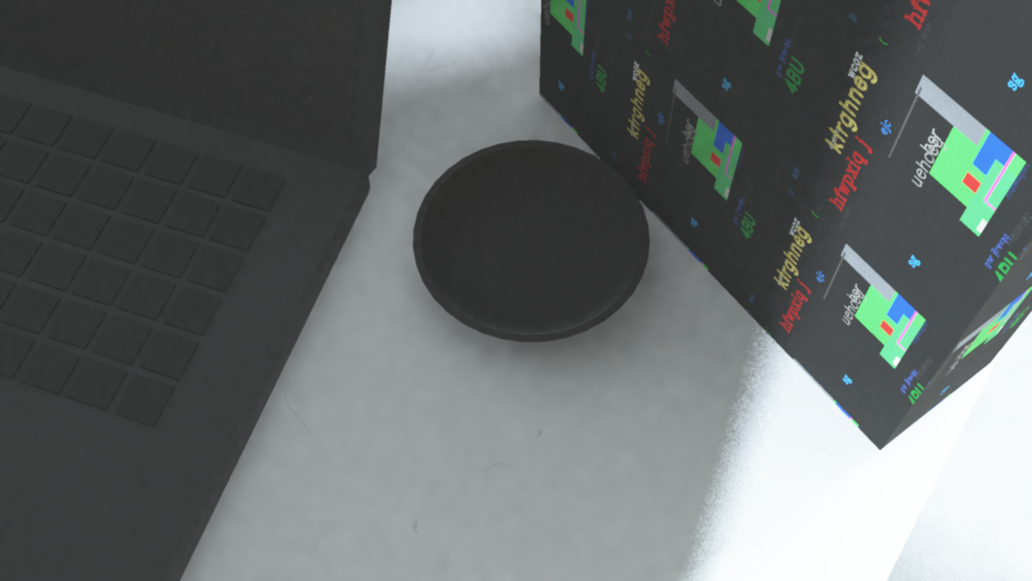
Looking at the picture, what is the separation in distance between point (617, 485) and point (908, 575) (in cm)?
70.8

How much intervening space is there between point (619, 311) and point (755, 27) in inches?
5.48

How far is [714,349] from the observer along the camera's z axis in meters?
0.445

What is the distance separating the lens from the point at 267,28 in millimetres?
450

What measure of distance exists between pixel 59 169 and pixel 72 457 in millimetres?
124

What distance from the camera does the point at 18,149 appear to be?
47.6cm

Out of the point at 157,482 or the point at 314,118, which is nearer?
the point at 157,482

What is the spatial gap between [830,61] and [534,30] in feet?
0.708

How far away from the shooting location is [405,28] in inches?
20.56

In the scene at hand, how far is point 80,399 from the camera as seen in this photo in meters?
0.423

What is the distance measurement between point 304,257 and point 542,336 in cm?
9.8

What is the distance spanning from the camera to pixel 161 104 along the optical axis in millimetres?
483

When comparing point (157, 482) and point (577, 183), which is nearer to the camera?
point (157, 482)

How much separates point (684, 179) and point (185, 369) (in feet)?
0.636

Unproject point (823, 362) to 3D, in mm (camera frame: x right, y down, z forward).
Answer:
(109, 26, 424)

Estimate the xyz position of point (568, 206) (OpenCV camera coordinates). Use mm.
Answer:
(21, -33, 470)

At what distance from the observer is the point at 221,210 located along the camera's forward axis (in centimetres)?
46.2

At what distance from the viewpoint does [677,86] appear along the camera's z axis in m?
0.403

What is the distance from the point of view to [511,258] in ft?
1.510

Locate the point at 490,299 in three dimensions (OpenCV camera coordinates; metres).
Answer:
(-0.010, 0.004, 0.451)

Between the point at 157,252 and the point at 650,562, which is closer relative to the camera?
the point at 650,562
